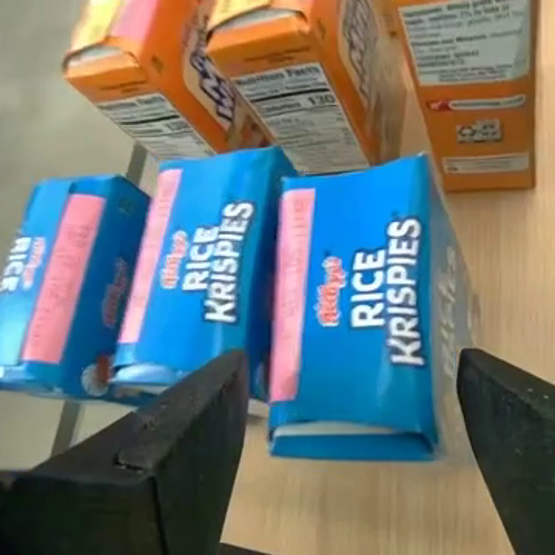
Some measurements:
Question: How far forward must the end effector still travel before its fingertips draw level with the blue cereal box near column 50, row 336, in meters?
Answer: 0.033

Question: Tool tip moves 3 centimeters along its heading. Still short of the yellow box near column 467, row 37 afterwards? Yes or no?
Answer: yes

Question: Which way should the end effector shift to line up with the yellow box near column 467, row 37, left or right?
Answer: right

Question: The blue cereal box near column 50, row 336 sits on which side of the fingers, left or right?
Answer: left

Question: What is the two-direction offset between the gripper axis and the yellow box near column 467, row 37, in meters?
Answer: right by 0.038; up by 0.074

